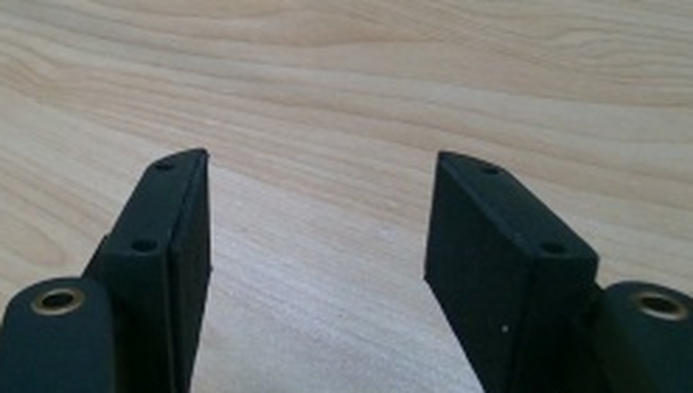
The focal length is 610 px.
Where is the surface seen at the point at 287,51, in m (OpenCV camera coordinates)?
(-0.021, -0.052, 0.215)

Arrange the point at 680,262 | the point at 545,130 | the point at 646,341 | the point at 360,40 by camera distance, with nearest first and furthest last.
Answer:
the point at 646,341 → the point at 680,262 → the point at 545,130 → the point at 360,40

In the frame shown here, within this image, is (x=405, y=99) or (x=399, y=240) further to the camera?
(x=405, y=99)

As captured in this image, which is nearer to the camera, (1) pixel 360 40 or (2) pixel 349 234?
(2) pixel 349 234

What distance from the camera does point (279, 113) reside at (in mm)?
195

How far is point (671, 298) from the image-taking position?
74 millimetres

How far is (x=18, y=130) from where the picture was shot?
18.7cm

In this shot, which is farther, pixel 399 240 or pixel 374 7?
pixel 374 7

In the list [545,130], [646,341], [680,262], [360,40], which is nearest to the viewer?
[646,341]

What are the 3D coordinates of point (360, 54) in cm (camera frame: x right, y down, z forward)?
(0.4, -5.0, 21.5)

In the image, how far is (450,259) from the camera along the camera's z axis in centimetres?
9.8

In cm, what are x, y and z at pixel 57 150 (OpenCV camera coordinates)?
(-9.1, -1.5, 18.2)

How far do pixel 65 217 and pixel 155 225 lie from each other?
0.105 metres

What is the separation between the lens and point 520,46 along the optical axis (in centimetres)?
21.9

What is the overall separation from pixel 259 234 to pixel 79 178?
0.059 meters

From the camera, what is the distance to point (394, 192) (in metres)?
0.176

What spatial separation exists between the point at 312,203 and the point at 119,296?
0.104 m

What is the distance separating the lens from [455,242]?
9.5 centimetres

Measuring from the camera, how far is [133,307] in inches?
2.80

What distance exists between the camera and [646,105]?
7.92 inches

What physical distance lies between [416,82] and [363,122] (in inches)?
1.03

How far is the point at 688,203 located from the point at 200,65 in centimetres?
15.4

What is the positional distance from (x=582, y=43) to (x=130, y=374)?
19.7cm
